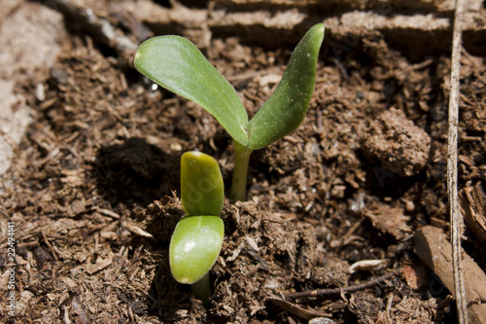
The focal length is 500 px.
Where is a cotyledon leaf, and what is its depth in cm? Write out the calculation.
Location: (289, 94)
Endpoints: (260, 148), (323, 24)
Size in the image = sqrt((323 - 260)**2 + (148 - 24)**2) = 139 px
Real size ~ 3.2 cm
Depth = focal length * real size / size in the image = 500 * 3.2 / 139 = 11.5 cm
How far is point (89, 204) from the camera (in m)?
0.139
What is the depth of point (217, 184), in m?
0.110
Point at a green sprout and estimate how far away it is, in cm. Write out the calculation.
Location: (224, 97)
Endpoints: (134, 62), (305, 113)
Size in the image = sqrt((305 - 134)**2 + (113 - 62)**2) = 178 px
Real size ~ 4.2 cm
Depth = focal length * real size / size in the image = 500 * 4.2 / 178 = 11.8 cm
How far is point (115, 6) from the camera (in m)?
0.175
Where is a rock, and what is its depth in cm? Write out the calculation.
Location: (398, 143)
Endpoints: (372, 123), (423, 167)
Size in the image = sqrt((423 - 372)**2 + (167 - 123)**2) = 67 px
Real size ~ 1.8 cm
Depth = focal length * real size / size in the image = 500 * 1.8 / 67 = 13.4 cm
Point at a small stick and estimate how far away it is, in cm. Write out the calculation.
Location: (341, 289)
Endpoints: (285, 297), (396, 272)
Size in the image = sqrt((396 - 285)**2 + (297 - 272)**2) = 114 px
Real size ~ 2.8 cm
Depth = focal length * real size / size in the image = 500 * 2.8 / 114 = 12.3 cm
